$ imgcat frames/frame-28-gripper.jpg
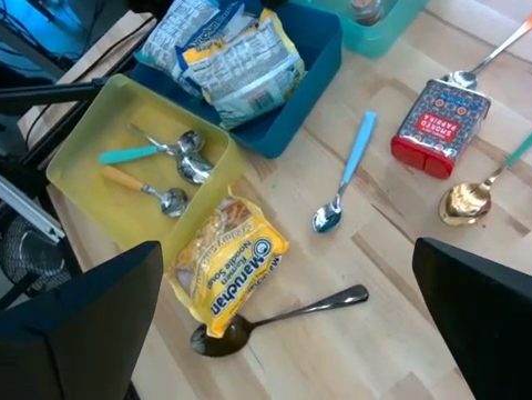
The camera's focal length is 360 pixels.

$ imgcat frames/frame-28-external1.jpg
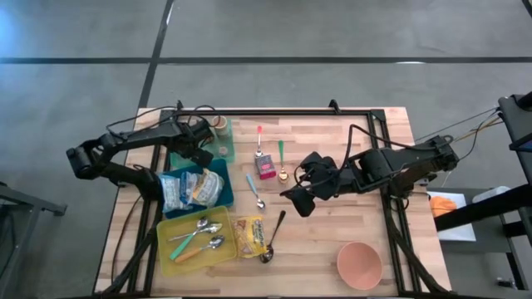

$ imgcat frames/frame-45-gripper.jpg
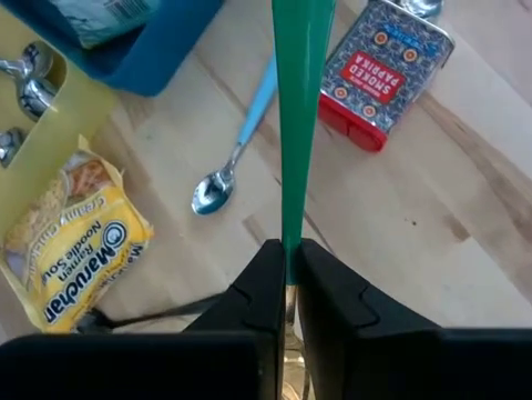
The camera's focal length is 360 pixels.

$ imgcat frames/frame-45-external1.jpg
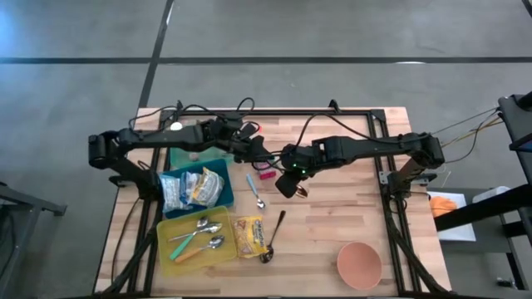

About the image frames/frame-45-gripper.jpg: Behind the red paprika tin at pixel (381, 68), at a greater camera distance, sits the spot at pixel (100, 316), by 8 centimeters.
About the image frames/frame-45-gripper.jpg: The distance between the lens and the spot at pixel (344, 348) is 7 centimeters.
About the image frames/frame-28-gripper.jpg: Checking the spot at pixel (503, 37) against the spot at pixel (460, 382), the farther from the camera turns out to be the spot at pixel (503, 37).
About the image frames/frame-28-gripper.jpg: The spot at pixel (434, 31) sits 44 centimeters from the camera.
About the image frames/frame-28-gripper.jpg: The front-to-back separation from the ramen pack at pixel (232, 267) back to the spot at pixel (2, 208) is 22 centimeters.
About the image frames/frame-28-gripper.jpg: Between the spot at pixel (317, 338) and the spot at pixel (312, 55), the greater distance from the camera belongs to the spot at pixel (312, 55).
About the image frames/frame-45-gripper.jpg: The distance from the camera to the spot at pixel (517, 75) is 26 centimeters.
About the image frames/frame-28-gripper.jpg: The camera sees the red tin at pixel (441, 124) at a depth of 36 centimeters.
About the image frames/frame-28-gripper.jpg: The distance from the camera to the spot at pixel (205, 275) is 40 centimeters.
